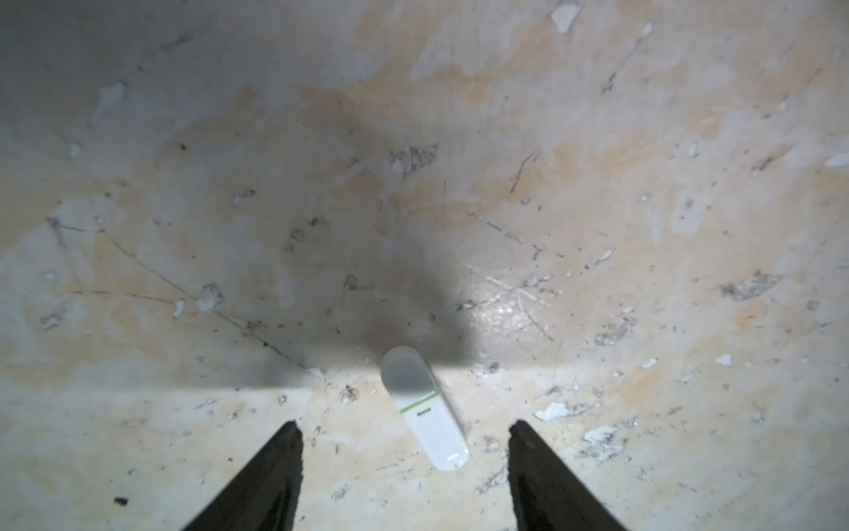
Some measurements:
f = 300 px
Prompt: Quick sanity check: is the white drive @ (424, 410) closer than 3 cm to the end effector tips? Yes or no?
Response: Yes

